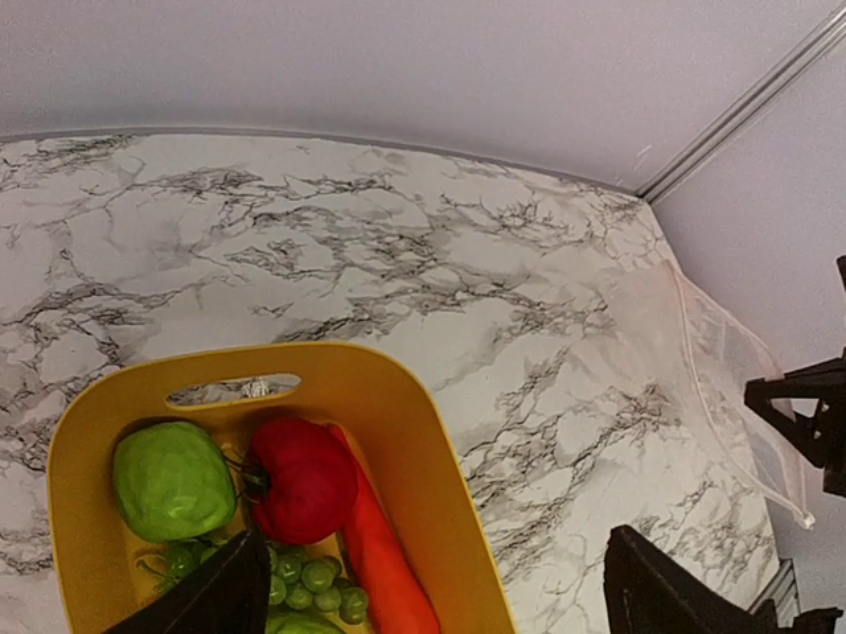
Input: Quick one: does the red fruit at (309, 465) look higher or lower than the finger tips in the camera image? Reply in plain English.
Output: In the camera image, the red fruit at (309, 465) appears higher than the finger tips.
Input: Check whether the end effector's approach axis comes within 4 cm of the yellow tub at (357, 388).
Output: No
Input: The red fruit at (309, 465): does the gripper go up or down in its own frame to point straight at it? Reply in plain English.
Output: To aim directly at the red fruit at (309, 465), the end effector must shift, in its own frame, down.
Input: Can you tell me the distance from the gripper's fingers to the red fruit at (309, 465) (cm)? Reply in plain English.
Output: Distance from the claw tips to the red fruit at (309, 465) is estimated at 16.5 cm.
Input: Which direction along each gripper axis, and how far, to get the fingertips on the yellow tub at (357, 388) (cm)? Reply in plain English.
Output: The fingertips will meet the yellow tub at (357, 388) after a gripper-frame move of 4.7 cm to the left, 6.2 cm down and 16.9 cm forward.
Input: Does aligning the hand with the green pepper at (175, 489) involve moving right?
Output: No
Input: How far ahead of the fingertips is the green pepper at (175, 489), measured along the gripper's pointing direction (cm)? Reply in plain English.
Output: For the fingertips to be even with the green pepper at (175, 489), the arm must advance 8.3 cm.
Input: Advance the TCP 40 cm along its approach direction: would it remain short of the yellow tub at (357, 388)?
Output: No
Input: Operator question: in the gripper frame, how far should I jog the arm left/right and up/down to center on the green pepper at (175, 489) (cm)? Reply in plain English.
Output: In the gripper's frame, pointing the fingers straight at the green pepper at (175, 489) calls for a shift of 13.7 cm to the left and 7.5 cm down.
